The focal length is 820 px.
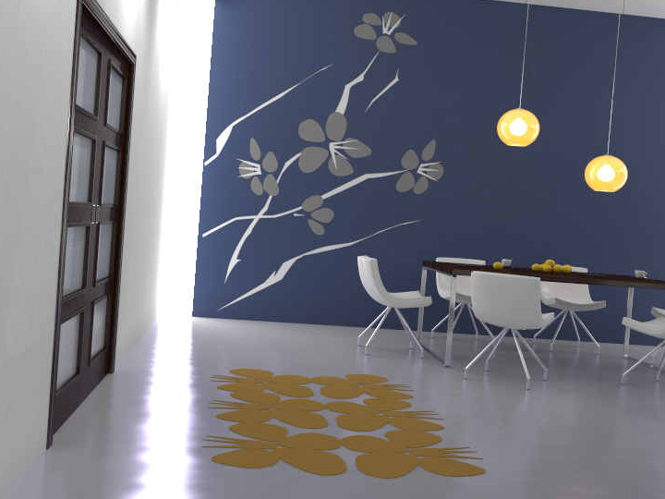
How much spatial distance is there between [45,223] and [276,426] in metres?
1.67

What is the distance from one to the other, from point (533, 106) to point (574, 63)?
64 cm

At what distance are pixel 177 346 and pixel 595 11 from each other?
5580mm

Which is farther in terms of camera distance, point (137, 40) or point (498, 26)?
point (498, 26)

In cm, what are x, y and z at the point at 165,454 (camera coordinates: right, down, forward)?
(-74, 91, 367)

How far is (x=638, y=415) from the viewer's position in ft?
17.2

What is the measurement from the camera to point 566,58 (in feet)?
28.2

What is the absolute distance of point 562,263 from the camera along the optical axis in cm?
870

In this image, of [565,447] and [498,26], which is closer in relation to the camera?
[565,447]

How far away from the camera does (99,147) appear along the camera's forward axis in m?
4.41

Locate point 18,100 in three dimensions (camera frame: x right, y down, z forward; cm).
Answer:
(-107, -51, 279)

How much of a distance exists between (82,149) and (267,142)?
4342 mm

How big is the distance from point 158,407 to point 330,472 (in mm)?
1336

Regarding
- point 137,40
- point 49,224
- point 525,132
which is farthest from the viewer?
point 525,132

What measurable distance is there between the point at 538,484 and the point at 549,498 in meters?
0.18

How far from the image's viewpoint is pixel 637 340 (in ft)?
29.0

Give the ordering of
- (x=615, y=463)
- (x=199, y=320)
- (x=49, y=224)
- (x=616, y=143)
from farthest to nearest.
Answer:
1. (x=616, y=143)
2. (x=199, y=320)
3. (x=615, y=463)
4. (x=49, y=224)

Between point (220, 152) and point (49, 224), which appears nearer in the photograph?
point (49, 224)

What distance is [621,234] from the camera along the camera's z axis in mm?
8751

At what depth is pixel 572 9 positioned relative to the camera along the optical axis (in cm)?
859

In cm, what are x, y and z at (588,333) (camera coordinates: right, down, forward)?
(248, 81, 792)

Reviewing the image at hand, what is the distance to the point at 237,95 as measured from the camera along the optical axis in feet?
27.2

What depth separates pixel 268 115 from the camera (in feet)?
27.3
